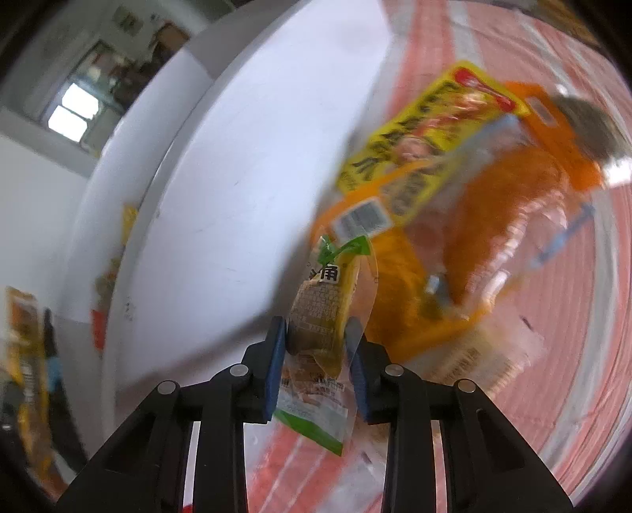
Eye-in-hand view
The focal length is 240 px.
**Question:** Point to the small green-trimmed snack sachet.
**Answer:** x=322, y=316

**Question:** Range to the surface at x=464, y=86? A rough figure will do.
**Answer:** 9 centimeters

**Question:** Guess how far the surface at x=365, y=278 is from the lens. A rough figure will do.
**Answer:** 9 centimeters

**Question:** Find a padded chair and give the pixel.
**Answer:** I can't find the padded chair in this picture.

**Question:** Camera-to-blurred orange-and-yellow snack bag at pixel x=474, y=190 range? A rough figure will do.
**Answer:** 8 centimeters

